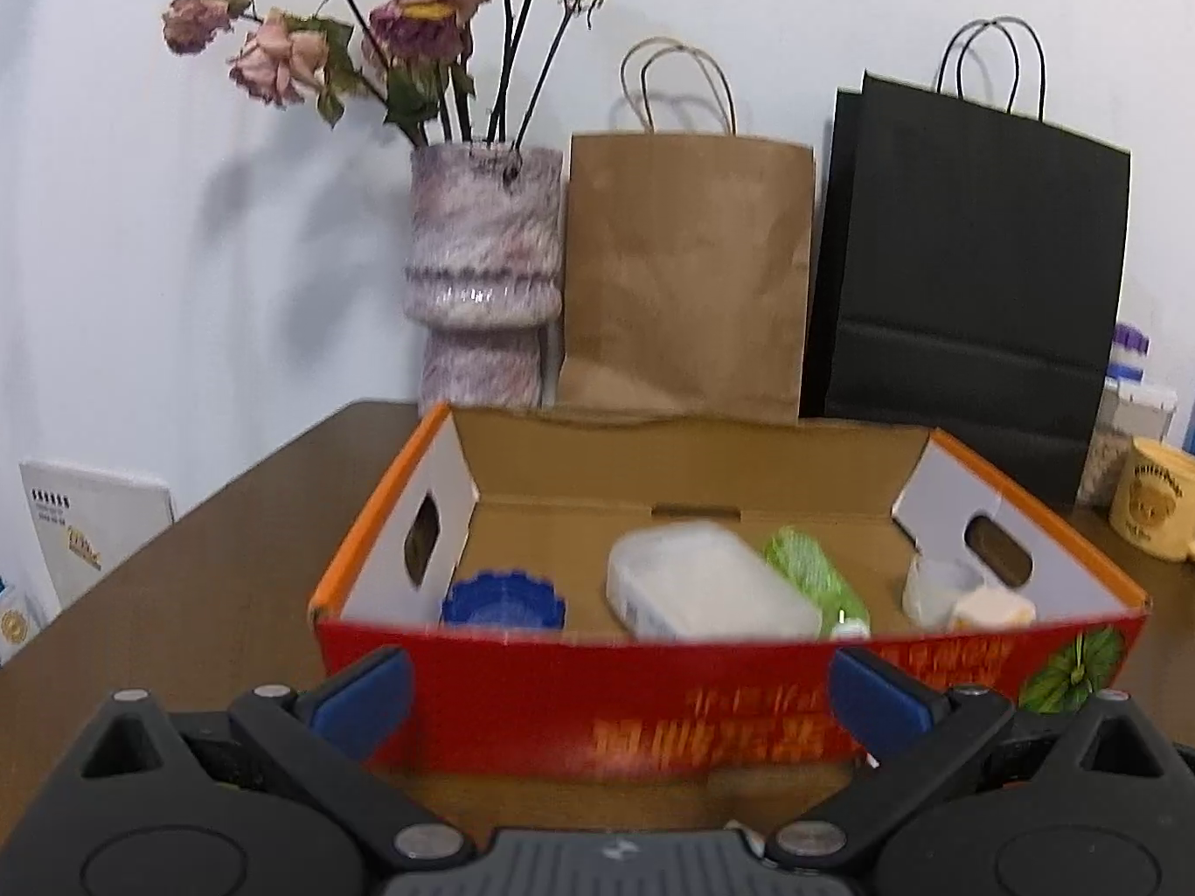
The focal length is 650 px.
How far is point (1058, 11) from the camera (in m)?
0.413
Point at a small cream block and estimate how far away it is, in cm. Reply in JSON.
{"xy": [990, 607], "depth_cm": 27.1}
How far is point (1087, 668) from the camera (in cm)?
22.2
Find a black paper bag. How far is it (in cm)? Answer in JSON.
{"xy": [972, 274], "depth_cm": 44.4}
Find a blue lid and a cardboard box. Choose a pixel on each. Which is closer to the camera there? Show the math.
Blue lid: pixel (502, 602), depth ≈ 29.1 cm
Cardboard box: pixel (714, 711), depth ≈ 20.7 cm
Compare the depths: 20.7 < 29.1
Closer: cardboard box
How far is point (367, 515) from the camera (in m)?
0.247
